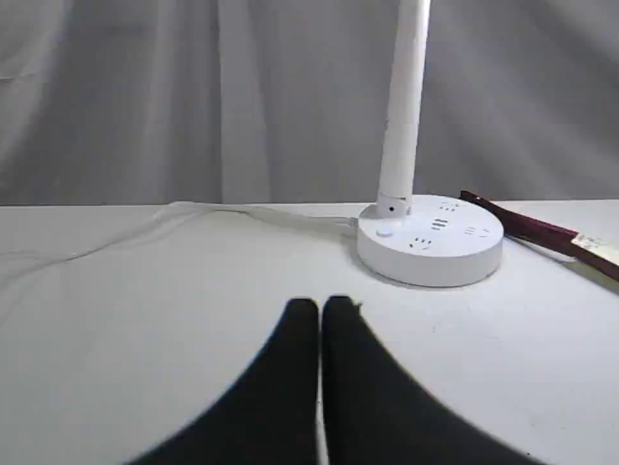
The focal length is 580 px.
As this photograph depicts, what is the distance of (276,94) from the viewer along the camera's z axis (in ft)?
4.540

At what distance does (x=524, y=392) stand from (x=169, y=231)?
399mm

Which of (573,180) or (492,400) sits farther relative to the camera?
(573,180)

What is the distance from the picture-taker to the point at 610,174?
152.9 centimetres

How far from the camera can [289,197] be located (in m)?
1.471

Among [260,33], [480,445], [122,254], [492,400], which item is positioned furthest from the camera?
[260,33]

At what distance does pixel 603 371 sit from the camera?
431mm

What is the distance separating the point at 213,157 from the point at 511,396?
1139 mm

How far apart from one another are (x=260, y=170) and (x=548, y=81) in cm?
74.9

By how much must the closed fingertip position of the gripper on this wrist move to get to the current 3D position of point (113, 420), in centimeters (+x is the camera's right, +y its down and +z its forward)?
(-13.3, 10.2, 27.4)

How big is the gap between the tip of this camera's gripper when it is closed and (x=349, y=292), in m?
0.410

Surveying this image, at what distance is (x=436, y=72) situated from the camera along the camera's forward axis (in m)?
1.393

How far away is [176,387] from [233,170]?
1.064m

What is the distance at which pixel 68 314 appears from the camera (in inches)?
20.03

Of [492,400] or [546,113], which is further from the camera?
[546,113]

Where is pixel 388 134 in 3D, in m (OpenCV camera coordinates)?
(0.077, -0.096, 0.560)

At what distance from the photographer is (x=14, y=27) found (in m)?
1.366

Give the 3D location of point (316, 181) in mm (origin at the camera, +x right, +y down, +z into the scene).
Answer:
(19, -128, 1457)

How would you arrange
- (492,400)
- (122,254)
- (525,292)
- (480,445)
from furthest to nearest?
(122,254) → (525,292) → (492,400) → (480,445)

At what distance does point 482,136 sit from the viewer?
1.458m

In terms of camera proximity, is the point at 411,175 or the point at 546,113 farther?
the point at 546,113

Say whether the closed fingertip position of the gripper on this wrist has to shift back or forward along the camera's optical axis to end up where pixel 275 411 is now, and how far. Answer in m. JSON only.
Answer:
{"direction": "back", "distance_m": 0.048}

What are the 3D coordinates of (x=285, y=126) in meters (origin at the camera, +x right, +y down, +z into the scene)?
(-0.059, -0.260, 1.408)

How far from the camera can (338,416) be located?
0.079 meters

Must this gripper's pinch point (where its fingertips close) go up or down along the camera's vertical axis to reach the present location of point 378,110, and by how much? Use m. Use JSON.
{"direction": "up", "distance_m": 0.317}

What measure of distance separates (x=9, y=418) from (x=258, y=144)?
1.081m

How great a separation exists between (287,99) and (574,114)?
731 millimetres
